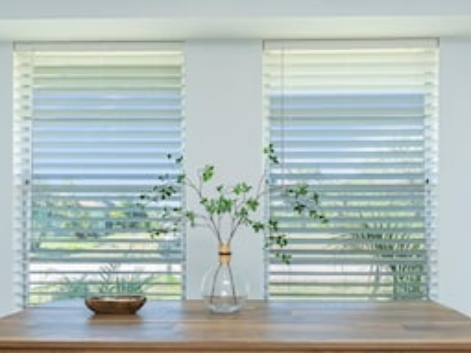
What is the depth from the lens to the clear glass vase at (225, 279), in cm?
244.5
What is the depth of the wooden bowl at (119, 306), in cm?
238.9
